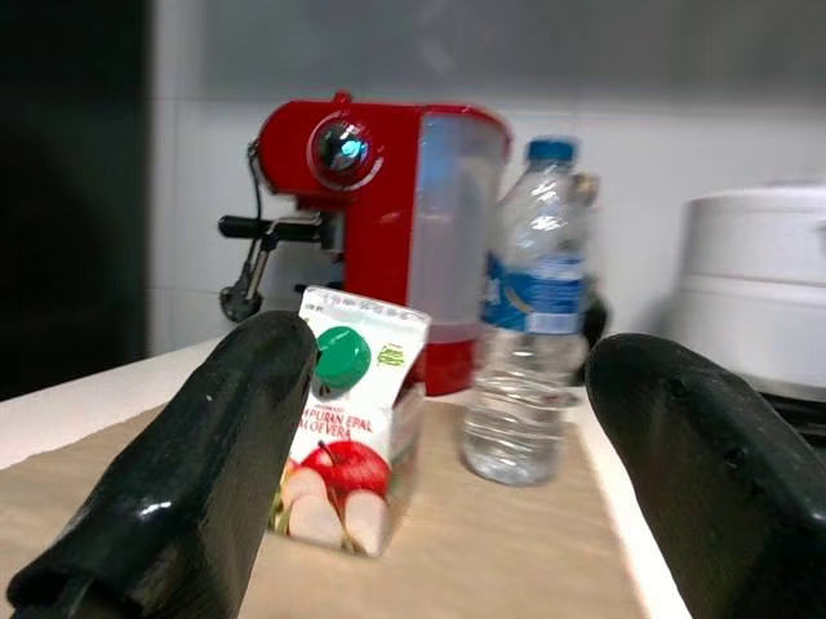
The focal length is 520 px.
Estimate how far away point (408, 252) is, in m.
0.477
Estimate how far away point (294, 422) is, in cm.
9.4
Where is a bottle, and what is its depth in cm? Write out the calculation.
Position in the image: (534, 347)
Edge pixels: (511, 484), (559, 138)
Span in the image = sqrt((559 - 511)^2 + (484 - 138)^2) = 349 px
Actual span: about 20.7 cm
Distance from the camera = focal length * actual span / span in the image = 520 * 20.7 / 349 = 30.8 cm
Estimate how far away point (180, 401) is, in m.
0.065
